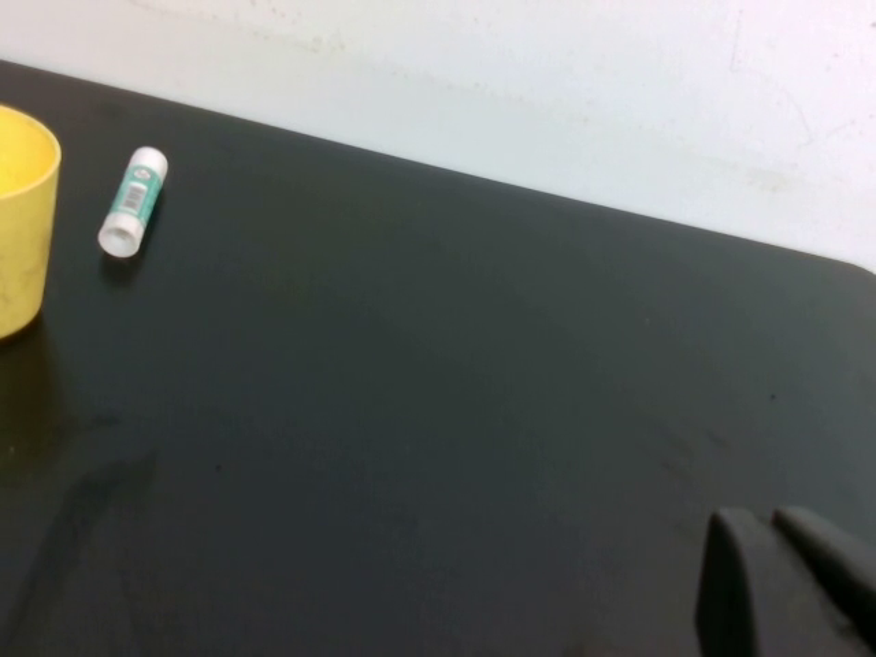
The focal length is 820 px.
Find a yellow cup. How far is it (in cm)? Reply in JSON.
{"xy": [29, 144], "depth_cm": 37.5}
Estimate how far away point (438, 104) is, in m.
0.610
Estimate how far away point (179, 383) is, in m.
0.388
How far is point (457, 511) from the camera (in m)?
0.378
